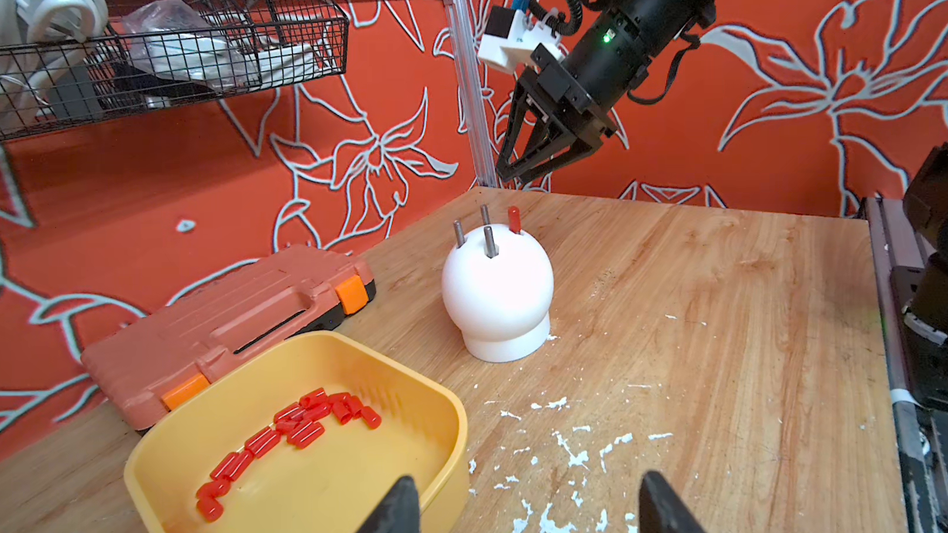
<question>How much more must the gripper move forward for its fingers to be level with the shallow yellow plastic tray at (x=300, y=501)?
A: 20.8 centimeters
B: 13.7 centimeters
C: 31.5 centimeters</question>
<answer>B</answer>
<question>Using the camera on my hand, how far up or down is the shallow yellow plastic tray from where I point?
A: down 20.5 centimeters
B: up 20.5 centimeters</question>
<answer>A</answer>
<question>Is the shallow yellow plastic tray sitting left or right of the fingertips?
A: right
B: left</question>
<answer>B</answer>
